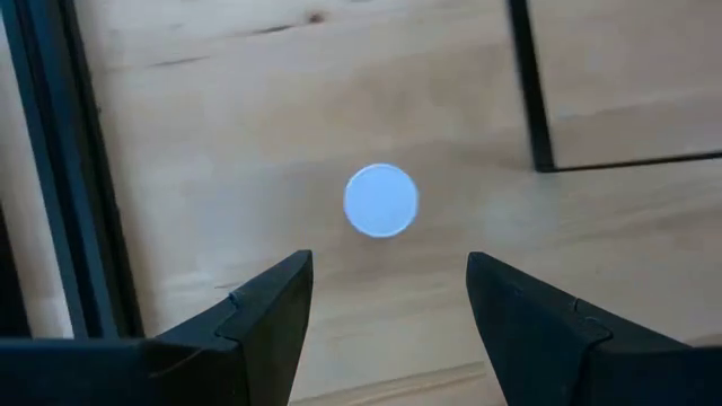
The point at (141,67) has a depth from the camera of 18.7 cm.
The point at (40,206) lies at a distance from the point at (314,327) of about 15.2 cm.
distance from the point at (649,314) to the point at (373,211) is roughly 18.5 cm
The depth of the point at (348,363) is 19.9 cm.
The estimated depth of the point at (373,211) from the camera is 13.2 cm.
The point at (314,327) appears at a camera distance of 19.8 cm.
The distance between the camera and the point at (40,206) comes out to 18.2 cm.
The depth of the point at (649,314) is 20.6 cm.
